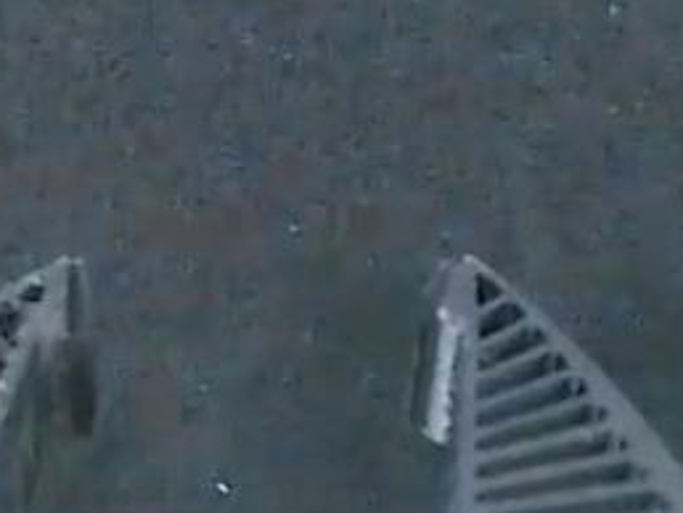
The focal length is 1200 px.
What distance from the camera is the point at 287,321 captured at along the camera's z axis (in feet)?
0.60

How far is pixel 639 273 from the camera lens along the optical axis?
0.19 metres

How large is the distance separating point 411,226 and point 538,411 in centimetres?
8.1

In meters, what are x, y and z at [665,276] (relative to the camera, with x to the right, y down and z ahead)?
(0.048, 0.002, 0.194)

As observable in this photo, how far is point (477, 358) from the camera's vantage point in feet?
0.39

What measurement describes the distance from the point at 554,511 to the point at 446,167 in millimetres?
98

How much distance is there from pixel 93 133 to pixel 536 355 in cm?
9.3

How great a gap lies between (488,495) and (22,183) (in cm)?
10.5

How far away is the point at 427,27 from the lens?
20.0cm

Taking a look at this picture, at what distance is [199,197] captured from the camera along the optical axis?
186mm

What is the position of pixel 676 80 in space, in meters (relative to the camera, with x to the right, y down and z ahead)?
(0.054, -0.029, 0.203)

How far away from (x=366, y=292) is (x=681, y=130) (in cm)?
5.8

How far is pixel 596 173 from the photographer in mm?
196

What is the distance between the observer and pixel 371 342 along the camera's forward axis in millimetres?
185

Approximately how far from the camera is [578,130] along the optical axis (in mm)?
198

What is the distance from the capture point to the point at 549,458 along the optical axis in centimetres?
10.8

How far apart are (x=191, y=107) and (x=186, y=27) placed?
0.047 ft

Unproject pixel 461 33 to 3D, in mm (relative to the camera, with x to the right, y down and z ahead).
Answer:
(20, -37, 200)
